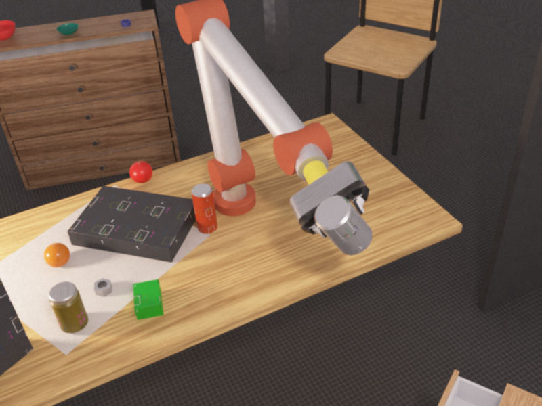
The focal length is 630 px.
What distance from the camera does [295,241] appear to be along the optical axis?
63.38 inches

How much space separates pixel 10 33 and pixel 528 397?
2402 mm

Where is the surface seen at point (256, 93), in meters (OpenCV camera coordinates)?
(-0.032, -0.241, 1.372)

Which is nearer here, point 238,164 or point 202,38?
point 202,38

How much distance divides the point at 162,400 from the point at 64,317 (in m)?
0.872

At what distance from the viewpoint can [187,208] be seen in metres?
1.658

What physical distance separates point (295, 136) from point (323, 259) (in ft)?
1.229

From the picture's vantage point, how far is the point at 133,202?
66.39 inches

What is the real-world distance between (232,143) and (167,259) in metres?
0.338

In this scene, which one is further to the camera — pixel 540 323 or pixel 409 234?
pixel 540 323

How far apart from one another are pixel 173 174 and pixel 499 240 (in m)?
1.119

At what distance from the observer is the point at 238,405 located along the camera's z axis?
82.59 inches

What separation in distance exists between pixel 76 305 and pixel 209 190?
424mm

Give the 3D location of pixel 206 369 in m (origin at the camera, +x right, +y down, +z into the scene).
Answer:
(-0.229, 0.589, 2.217)

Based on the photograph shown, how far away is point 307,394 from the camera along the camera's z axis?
6.952 ft

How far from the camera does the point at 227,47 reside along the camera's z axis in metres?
1.406

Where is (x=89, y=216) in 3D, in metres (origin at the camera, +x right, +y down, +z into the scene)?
(-0.479, 0.037, 1.649)

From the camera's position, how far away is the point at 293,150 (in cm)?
130.7

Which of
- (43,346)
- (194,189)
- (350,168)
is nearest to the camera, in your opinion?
(350,168)

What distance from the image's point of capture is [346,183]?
1217 millimetres

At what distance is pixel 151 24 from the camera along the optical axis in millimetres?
2742

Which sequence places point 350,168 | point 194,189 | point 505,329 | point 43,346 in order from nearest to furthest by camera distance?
point 350,168
point 43,346
point 194,189
point 505,329
